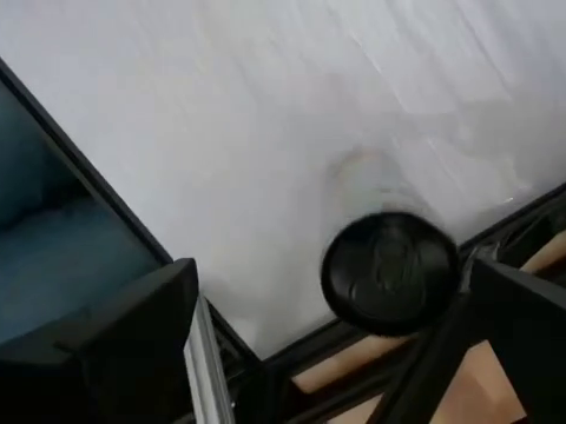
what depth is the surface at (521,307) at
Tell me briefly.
I'd estimate 8.7 cm.
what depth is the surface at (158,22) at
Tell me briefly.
I'd estimate 28.5 cm.
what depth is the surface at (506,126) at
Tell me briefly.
I'd estimate 26.5 cm.
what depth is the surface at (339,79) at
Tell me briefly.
I'd estimate 27.5 cm.
